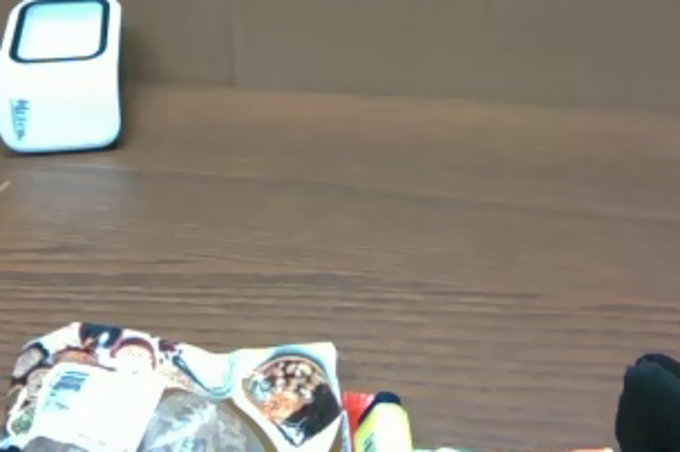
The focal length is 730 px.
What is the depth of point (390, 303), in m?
0.386
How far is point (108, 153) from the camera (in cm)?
54.7
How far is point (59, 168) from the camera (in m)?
0.527
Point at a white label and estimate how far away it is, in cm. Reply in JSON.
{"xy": [95, 406], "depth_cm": 28.3}
